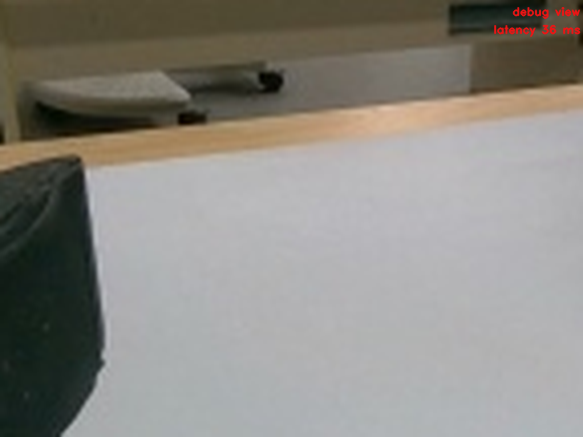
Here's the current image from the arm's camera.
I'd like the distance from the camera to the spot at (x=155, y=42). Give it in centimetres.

151 centimetres

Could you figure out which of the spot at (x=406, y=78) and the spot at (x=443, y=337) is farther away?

The spot at (x=406, y=78)

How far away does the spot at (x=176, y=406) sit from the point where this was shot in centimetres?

30 centimetres

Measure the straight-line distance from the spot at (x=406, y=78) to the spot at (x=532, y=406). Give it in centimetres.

207 centimetres

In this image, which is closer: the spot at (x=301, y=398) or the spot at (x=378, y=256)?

The spot at (x=301, y=398)

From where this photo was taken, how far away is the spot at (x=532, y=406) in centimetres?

29 centimetres

